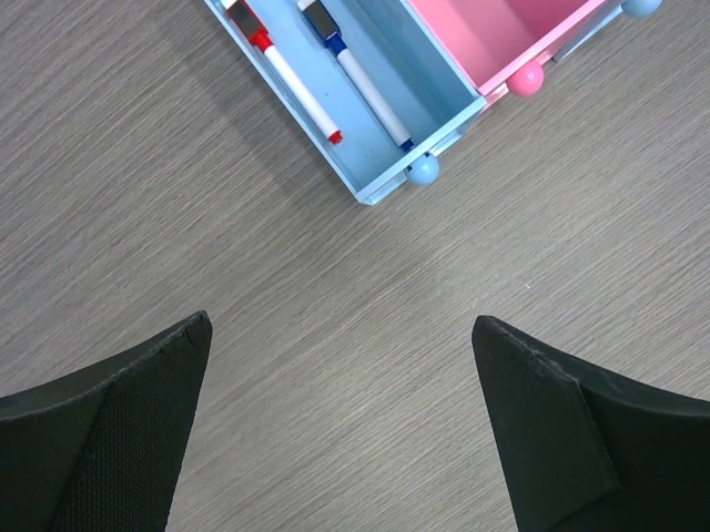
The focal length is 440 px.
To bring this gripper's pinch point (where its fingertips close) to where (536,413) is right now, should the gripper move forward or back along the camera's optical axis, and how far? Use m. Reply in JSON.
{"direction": "back", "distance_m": 0.047}

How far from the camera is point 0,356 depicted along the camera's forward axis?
0.30 metres

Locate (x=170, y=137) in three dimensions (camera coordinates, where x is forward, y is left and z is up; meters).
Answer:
(0.284, 0.122, 0.086)

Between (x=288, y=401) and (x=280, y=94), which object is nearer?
(x=280, y=94)

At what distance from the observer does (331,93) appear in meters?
0.27

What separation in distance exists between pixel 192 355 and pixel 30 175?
0.824 ft

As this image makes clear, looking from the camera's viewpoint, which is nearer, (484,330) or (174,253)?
(484,330)

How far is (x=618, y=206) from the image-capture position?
270 millimetres

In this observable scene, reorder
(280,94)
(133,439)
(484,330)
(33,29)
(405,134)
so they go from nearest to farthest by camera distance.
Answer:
(133,439), (484,330), (280,94), (405,134), (33,29)

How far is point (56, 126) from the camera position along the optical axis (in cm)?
28.8

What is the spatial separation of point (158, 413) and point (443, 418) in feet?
0.72

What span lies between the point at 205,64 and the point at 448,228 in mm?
189

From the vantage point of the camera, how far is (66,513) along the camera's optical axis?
0.07 metres

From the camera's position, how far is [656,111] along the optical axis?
0.27 m

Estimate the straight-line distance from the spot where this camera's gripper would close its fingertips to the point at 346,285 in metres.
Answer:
0.14

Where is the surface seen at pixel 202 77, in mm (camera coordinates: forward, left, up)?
(280, 99, 124)

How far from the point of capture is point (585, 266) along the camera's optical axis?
27.4 cm

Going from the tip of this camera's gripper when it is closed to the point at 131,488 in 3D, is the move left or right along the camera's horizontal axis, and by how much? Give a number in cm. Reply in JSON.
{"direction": "left", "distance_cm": 4.5}

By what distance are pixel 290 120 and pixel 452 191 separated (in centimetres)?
11.3

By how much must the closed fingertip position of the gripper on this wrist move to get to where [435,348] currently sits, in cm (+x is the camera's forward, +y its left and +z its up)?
(13.5, -5.5, -3.4)

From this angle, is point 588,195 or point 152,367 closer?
point 152,367

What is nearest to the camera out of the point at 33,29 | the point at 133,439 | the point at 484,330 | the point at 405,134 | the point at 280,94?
the point at 133,439

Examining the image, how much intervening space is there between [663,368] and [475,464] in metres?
0.14

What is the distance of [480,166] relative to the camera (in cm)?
27.4

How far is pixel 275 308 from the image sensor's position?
288 mm

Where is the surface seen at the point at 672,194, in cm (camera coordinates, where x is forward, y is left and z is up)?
(26.8, -19.7, 4.6)

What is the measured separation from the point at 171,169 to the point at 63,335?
5.46 inches
